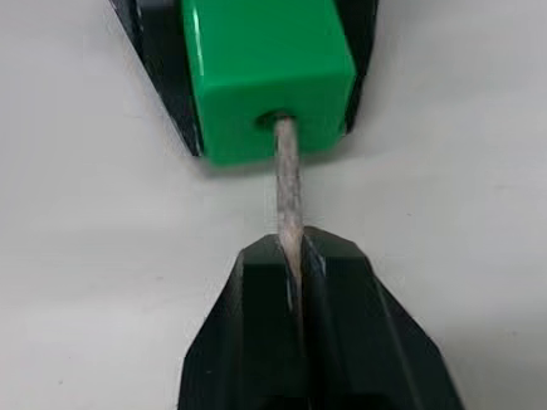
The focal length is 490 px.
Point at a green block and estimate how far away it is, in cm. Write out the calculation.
Pixel: (264, 34)
Opposite edges: (191, 69), (347, 45)
Span in pixels = sqrt((347 - 191)^2 + (69 - 45)^2) = 158 px
Real span: about 3.0 cm
Distance = focal length * real span / span in pixels = 490 * 3.0 / 158 = 9.3 cm
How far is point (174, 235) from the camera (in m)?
0.114
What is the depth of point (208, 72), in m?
0.093
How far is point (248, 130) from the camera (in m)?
0.102
